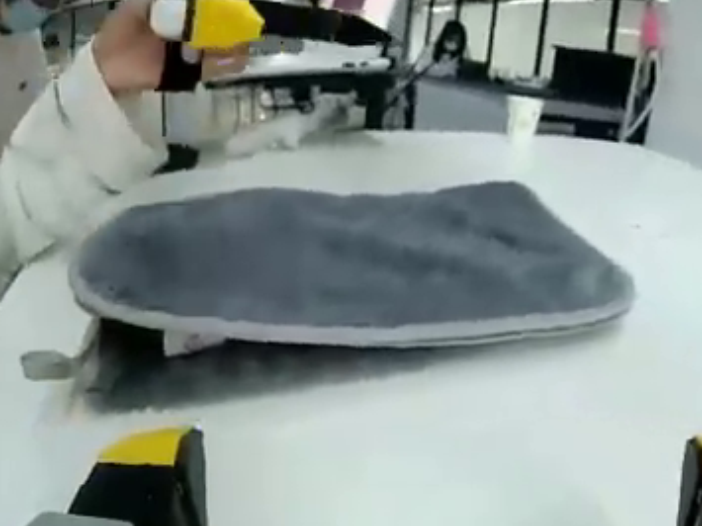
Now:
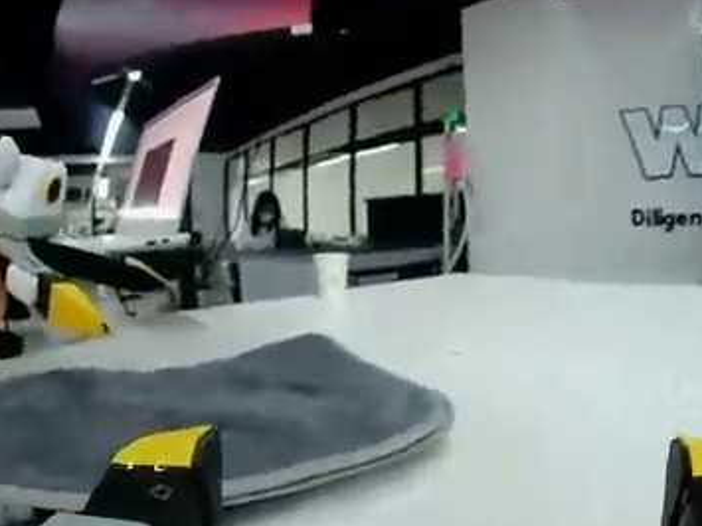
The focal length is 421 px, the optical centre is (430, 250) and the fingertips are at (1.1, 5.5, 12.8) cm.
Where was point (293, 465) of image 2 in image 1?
[495, 317]
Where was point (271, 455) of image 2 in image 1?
[476, 303]
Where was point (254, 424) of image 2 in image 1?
[460, 266]
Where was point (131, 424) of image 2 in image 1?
[335, 252]
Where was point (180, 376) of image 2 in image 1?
[380, 206]
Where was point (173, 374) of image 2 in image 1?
[371, 202]
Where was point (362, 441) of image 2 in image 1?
[561, 305]
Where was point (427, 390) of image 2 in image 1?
[618, 267]
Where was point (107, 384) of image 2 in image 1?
[303, 207]
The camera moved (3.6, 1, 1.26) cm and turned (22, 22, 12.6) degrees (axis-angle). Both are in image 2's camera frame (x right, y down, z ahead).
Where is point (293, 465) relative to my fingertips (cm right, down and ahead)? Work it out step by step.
Same point in image 1: (495, 317)
Lens distortion: too large to triangulate
Depth by eye ≈ 16.6 cm
Right of the camera ≈ -6.3 cm
Down from the camera ≈ 9.8 cm
From the fingertips = (right, down, depth) - fingertips = (-6.3, 9.8, 16.6) - (1.1, 5.5, 12.8) = (-7.4, 4.3, 3.8) cm
Is that point where the fingertips would close? no
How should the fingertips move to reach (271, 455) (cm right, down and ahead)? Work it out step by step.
Same point in image 1: (476, 303)
Lens distortion: too large to triangulate
Depth by eye ≈ 17.1 cm
Right of the camera ≈ -7.5 cm
Down from the camera ≈ 9.7 cm
From the fingertips = (right, down, depth) - fingertips = (-7.5, 9.7, 17.1) - (1.1, 5.5, 12.8) = (-8.6, 4.2, 4.3) cm
Is that point where the fingertips would close? no
